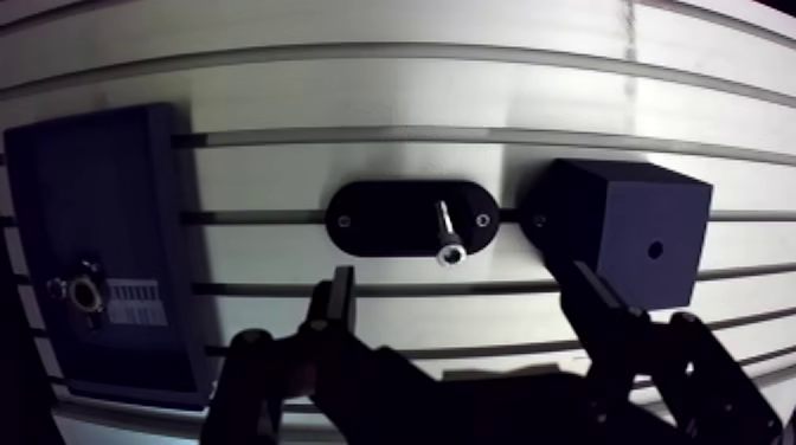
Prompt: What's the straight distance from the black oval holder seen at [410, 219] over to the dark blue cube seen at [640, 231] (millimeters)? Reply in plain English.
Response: 130 millimetres or so.

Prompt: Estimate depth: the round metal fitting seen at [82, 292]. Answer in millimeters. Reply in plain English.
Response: It's about 275 millimetres away.

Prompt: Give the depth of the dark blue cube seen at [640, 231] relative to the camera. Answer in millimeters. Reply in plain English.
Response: 208 millimetres.

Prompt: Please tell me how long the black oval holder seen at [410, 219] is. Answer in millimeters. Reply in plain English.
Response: Approximately 105 millimetres.

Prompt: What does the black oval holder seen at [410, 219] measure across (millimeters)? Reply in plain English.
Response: 45 millimetres wide.

